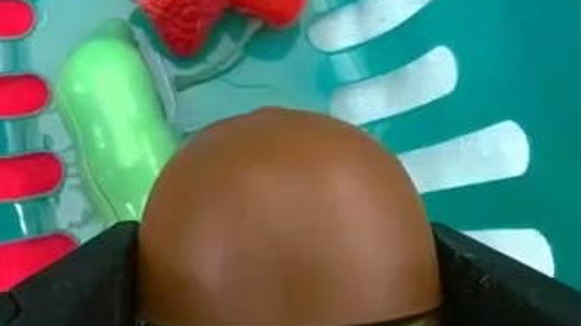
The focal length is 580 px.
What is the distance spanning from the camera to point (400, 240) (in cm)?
8.7

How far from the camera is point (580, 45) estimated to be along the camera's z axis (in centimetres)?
12.3

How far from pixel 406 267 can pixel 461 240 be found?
17 mm

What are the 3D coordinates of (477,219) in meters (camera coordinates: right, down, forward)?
(0.050, 0.015, 0.163)

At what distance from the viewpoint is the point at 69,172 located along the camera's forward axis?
0.557 ft

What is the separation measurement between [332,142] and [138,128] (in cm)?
7.5

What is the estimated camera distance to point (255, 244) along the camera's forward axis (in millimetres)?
81

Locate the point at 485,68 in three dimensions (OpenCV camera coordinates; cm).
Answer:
(4.9, -2.4, 15.4)

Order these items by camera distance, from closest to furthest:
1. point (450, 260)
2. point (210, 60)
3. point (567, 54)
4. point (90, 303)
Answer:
point (90, 303), point (450, 260), point (567, 54), point (210, 60)

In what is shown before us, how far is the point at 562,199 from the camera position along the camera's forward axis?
5.34 inches

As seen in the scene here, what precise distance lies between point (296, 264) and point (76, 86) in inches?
3.79

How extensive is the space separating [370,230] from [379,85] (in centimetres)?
11.1

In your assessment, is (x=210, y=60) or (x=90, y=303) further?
(x=210, y=60)

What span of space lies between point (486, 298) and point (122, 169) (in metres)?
0.095

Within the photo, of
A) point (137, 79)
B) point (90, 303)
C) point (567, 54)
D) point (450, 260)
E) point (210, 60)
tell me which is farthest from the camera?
point (210, 60)

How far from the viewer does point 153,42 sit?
0.179 m

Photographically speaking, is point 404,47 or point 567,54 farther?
point 404,47

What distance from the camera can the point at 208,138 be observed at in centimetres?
9.3

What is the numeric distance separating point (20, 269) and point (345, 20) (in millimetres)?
126

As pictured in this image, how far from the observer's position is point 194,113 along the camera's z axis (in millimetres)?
179

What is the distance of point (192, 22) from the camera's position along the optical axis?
6.64 inches

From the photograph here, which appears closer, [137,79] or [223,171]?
[223,171]

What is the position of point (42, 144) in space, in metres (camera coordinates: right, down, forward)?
(-0.075, -0.006, 0.168)
